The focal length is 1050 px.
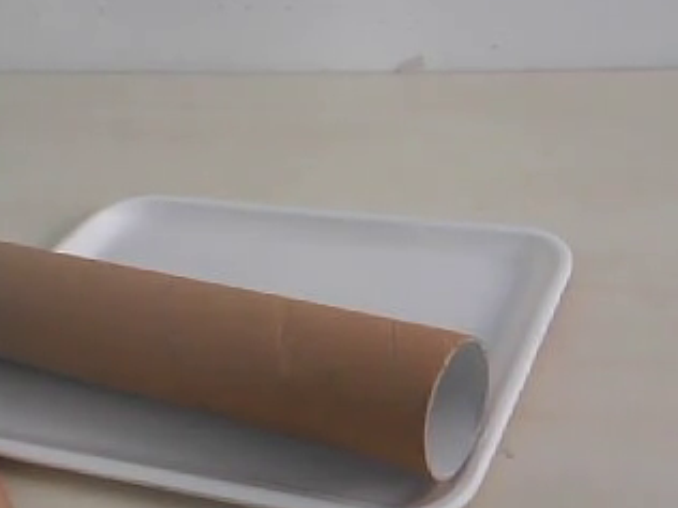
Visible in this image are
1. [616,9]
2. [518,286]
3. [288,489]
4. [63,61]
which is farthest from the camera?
[63,61]

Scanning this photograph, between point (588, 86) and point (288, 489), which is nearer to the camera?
point (288, 489)

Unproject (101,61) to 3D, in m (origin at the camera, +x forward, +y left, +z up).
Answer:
(0.804, 0.175, 0.143)

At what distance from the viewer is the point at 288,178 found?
61.7 centimetres

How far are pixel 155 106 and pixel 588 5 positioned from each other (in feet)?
0.980

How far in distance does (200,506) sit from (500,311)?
158 mm

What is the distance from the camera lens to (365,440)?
1.182ft

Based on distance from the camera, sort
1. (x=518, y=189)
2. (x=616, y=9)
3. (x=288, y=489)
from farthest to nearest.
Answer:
(x=616, y=9), (x=518, y=189), (x=288, y=489)

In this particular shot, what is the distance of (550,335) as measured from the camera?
45.2 centimetres

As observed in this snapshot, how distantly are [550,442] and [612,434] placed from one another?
2.4cm

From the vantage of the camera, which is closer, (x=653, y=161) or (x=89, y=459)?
(x=89, y=459)

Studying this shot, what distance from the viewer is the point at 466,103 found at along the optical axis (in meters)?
0.669

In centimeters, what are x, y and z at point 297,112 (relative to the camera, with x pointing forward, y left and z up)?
(69.7, 2.7, 9.2)

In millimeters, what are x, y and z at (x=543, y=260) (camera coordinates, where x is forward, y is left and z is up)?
(485, -95, -3)

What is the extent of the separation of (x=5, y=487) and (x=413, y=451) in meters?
0.173

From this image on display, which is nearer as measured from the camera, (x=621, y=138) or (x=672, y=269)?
(x=672, y=269)

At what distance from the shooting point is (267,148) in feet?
2.153

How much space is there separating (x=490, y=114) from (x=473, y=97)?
0.098 ft

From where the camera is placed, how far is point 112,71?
80.7 cm

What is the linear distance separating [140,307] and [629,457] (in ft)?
0.636

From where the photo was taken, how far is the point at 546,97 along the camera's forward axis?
0.657m

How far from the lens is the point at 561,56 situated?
2.230 feet

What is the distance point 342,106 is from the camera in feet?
2.284
